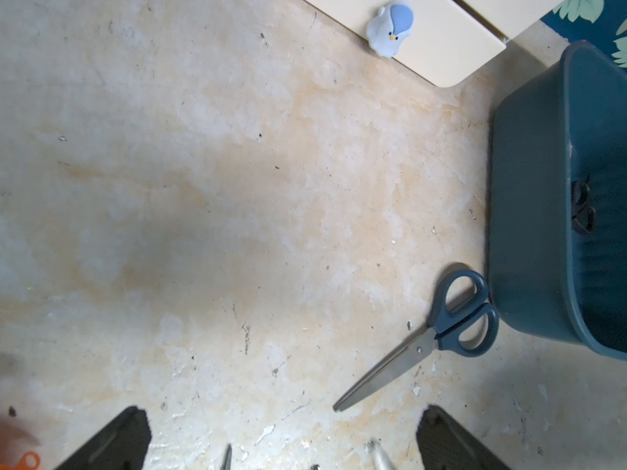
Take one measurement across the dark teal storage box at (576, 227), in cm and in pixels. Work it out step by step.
Real size ≈ 21.0 cm
Edges: (564, 53), (584, 344)
Apparent size = sqrt((584 - 564)^2 + (344 - 53)^2) = 292 px
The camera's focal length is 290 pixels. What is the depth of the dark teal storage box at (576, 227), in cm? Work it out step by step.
Distance from the camera = focal length * real size / apparent size = 290 * 21.0 / 292 = 20.9 cm
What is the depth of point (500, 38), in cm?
21.4
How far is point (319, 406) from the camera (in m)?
0.19
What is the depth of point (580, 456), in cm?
28.3
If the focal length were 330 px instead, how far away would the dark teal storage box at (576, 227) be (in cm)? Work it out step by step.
Distance from the camera = focal length * real size / apparent size = 330 * 21.0 / 292 = 23.7 cm
